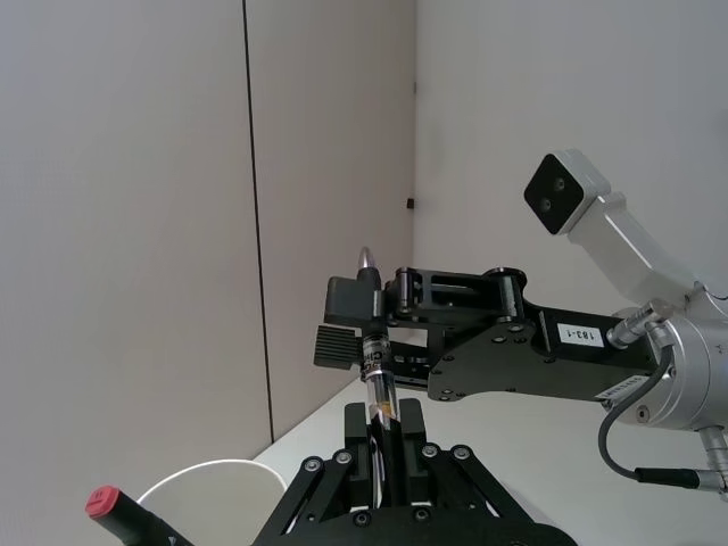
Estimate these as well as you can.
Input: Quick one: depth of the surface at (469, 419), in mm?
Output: The camera is 576 millimeters from the surface at (469, 419).
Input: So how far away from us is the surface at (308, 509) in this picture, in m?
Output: That's 0.123 meters.
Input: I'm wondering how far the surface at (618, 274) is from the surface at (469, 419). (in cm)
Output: It comes to 36.3 centimeters.
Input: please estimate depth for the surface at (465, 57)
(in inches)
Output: I'd estimate 27.6 inches.
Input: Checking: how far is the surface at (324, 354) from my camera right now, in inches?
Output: Somewhere near 9.0 inches.
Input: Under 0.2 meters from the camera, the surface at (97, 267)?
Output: no
